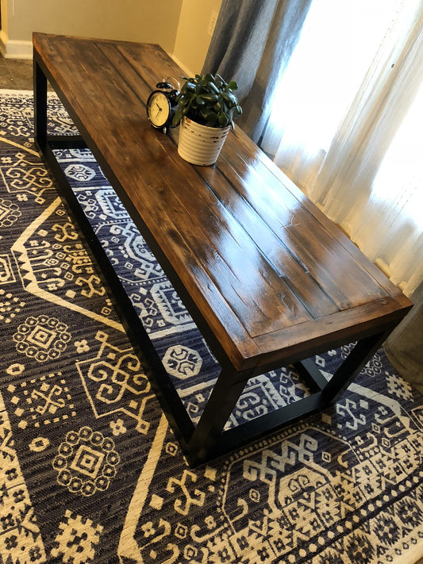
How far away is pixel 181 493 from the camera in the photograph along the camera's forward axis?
47.0 inches

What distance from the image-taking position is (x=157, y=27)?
313cm

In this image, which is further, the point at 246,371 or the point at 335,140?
the point at 335,140

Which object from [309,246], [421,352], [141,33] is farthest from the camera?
[141,33]

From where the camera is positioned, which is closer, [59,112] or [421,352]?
[421,352]

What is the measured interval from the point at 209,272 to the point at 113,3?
2610 mm

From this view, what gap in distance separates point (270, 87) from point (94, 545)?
7.07 ft

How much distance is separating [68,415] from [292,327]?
697 mm

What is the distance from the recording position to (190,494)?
120 centimetres

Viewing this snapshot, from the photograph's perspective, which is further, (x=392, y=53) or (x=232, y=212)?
(x=392, y=53)

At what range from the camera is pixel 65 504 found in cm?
111

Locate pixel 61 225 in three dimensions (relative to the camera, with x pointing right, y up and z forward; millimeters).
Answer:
(-618, 232, 1843)

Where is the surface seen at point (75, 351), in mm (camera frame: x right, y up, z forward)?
(-433, -220, 1427)

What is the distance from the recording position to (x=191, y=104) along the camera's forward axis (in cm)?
132

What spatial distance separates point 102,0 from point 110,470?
2.86 m

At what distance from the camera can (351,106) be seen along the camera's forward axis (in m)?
2.03

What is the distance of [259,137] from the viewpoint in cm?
250

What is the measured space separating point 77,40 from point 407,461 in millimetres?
2048

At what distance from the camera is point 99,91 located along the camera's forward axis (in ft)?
5.35

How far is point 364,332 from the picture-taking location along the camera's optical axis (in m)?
1.16

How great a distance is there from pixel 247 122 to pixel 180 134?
1.21 meters

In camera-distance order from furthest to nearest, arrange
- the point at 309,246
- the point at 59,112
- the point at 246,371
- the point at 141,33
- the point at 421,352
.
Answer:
the point at 141,33 → the point at 59,112 → the point at 421,352 → the point at 309,246 → the point at 246,371

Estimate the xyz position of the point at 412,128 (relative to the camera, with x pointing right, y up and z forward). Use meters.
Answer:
(0.81, 0.62, 1.80)
